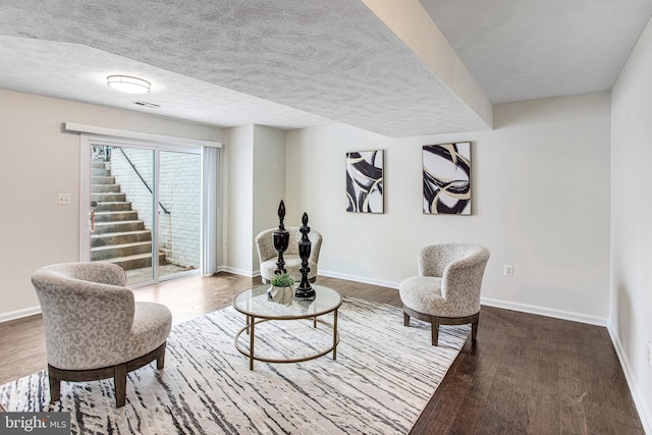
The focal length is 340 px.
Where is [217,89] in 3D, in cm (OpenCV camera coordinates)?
(-107, -127, 339)

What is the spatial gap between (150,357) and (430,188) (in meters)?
3.40

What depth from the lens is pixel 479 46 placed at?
2.36 meters

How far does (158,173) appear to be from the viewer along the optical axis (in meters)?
4.74

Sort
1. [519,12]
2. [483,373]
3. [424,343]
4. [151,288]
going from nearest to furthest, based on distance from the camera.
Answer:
[519,12] < [483,373] < [424,343] < [151,288]

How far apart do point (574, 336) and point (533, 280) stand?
28.1 inches

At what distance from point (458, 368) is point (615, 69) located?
8.81 feet

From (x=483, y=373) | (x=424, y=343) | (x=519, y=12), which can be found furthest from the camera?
(x=424, y=343)

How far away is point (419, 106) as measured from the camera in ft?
9.23

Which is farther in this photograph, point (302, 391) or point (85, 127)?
point (85, 127)

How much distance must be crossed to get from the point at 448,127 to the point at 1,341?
4624mm

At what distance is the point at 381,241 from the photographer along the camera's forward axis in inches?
186

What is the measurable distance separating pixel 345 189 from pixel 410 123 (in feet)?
5.64

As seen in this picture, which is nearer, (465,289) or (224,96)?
(465,289)

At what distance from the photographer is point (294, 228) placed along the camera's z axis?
4727mm

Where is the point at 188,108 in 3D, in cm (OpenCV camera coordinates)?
(-166, -132, 414)

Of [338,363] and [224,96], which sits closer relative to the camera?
[338,363]

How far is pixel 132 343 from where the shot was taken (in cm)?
205

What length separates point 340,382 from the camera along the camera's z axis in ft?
7.62

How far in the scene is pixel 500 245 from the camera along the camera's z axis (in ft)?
12.7

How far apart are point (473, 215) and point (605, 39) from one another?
83.2 inches

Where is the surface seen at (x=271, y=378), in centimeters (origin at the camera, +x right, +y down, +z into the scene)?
(-38, 111, 237)

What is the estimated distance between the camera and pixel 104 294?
191 cm
